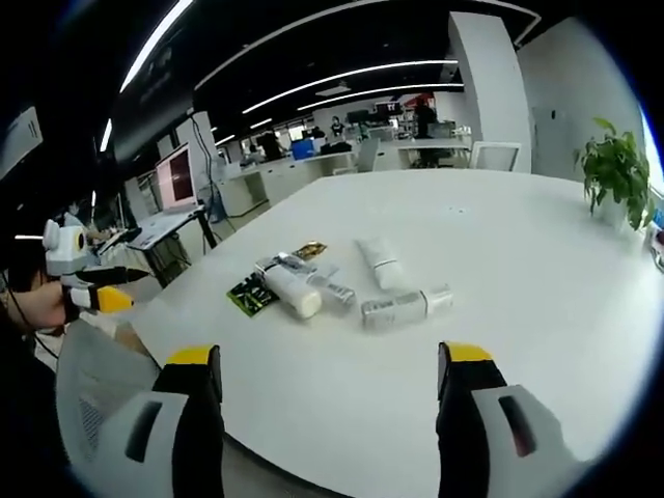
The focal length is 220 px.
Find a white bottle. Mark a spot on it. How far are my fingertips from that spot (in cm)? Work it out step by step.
Where the fingertips would meet: at (346, 339), depth ≈ 12.8 cm
White bottle: at (294, 291), depth ≈ 31.3 cm
Ahead = object depth - fingertip depth = 31.3 - 12.8 = 18.5 cm
Right of the fingertips ≈ -6.2 cm
Down from the fingertips ≈ 0.4 cm
Straight-line distance = √(ahead² + right² + down²) = √(18.5² + (-6.2)² + 0.4²) = 19.5 cm
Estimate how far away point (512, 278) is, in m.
0.26
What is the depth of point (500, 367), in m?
0.16
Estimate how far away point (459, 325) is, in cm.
23.2
